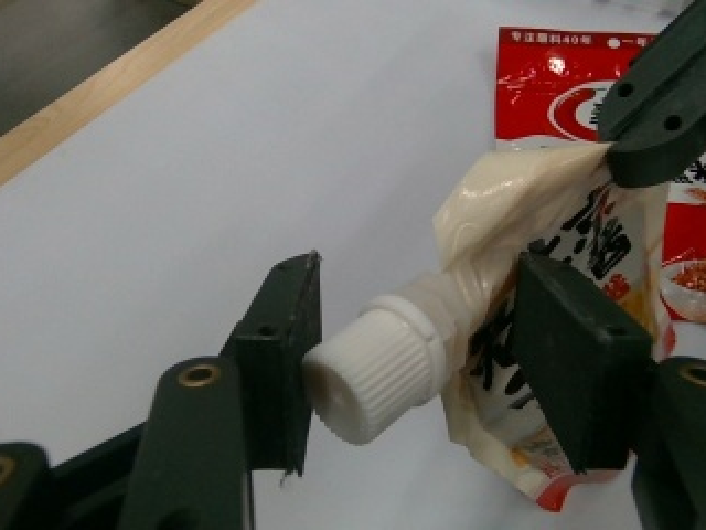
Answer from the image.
(1) Depth estimate for the ribbed white screw cap at column 376, row 372, please.
1: 0.381m 2: 0.801m 3: 0.181m 4: 0.086m
Solution: 4
(2) Tell me the distance between the camera and the surface at column 583, row 177.
1: 0.057m 2: 0.099m
Solution: 2
(3) Distance between the ribbed white screw cap at column 376, row 372 and the surface at column 384, row 184 please
1: 0.215m 2: 1.004m 3: 0.100m 4: 0.465m
Solution: 1
(4) Which is closer: the surface at column 594, row 60, the surface at column 640, row 414?
1: the surface at column 640, row 414 2: the surface at column 594, row 60
Solution: 1
(5) Find the real distance, not the image one, between the surface at column 148, row 113 and the surface at column 325, row 133.
1: 0.140m 2: 0.073m
Solution: 1
(6) Where along the depth axis is the surface at column 384, row 184, counting from the camera?
1: 0.290m 2: 0.150m
Solution: 1
(7) how far between the surface at column 54, row 179 and the surface at column 594, row 60
1: 0.378m 2: 0.727m 3: 1.400m
Solution: 1
